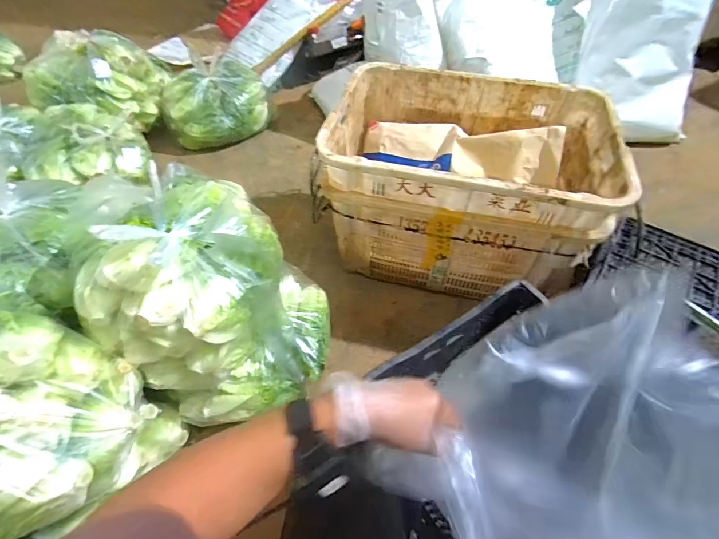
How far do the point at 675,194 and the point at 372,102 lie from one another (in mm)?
1238

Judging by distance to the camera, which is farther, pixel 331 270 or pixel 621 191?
pixel 331 270

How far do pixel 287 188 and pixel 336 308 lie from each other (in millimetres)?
569

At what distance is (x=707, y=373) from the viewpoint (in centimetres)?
35.4

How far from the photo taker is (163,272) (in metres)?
0.660

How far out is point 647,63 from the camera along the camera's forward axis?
1357 mm

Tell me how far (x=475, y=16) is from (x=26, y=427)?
1571 mm

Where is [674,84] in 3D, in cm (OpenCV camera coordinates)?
(117.6, -68.9, 136.1)

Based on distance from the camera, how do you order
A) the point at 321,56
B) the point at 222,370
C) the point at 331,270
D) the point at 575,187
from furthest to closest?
the point at 321,56 > the point at 331,270 > the point at 575,187 > the point at 222,370

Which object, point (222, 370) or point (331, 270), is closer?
point (222, 370)

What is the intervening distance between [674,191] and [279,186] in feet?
5.008

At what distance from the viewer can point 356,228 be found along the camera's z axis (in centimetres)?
95.8

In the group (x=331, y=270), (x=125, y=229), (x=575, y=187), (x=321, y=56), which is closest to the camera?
(x=125, y=229)

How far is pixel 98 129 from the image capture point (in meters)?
1.243

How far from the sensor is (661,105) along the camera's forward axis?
139.9cm

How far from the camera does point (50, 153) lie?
1200 mm

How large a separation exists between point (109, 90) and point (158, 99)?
0.180m

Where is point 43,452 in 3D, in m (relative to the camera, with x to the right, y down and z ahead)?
(-0.486, 0.282, 0.561)

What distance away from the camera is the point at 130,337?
0.680 metres

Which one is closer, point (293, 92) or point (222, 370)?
point (222, 370)

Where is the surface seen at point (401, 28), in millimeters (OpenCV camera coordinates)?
(148, -851, 1287)

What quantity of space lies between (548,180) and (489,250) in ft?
0.699

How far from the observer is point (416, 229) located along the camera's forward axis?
2.946ft
